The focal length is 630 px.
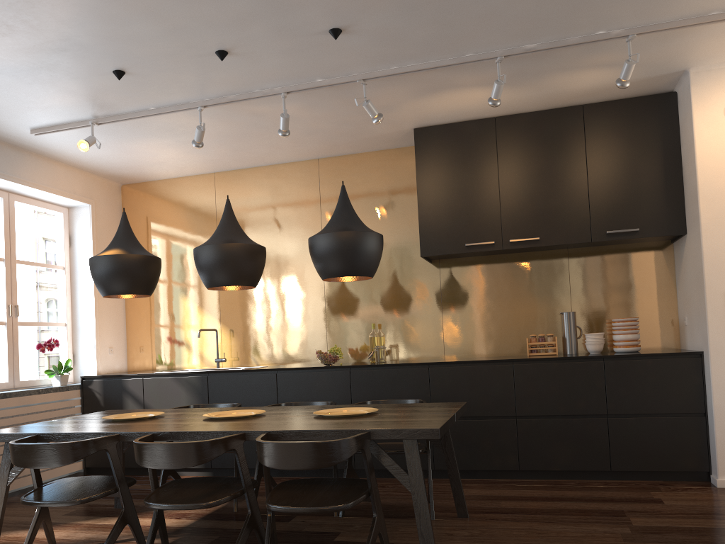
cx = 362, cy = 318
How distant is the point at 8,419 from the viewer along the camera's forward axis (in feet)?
15.9

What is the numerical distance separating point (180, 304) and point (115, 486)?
3.22 m

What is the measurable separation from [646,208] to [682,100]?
2.55 feet

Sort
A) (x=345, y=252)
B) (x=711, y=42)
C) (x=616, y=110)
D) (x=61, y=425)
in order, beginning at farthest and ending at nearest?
(x=616, y=110)
(x=711, y=42)
(x=61, y=425)
(x=345, y=252)

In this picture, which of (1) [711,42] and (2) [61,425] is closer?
(2) [61,425]

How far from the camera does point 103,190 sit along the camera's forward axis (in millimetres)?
6117

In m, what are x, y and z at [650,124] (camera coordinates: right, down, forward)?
(2.12, -1.43, 4.61)

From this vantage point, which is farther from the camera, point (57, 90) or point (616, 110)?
point (616, 110)

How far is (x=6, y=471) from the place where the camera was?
11.0ft

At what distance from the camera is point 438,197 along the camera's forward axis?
5022 mm

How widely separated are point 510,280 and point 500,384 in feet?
3.59

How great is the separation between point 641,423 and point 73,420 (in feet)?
12.3

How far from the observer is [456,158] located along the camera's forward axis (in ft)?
16.4

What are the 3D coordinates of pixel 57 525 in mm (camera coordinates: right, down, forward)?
(-1931, 1310, 3967)

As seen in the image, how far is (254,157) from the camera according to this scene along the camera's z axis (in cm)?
569

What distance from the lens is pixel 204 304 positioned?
6093 millimetres

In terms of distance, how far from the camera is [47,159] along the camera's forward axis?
541cm

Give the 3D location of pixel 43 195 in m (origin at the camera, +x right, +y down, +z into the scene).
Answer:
(-2.79, -1.08, 5.47)

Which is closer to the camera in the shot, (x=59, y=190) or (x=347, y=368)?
(x=347, y=368)

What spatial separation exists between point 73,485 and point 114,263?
4.04ft

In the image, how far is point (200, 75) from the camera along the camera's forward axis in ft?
12.9

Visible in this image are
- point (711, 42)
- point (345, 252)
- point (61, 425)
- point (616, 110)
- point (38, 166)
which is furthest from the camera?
point (38, 166)

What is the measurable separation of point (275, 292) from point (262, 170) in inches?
46.4
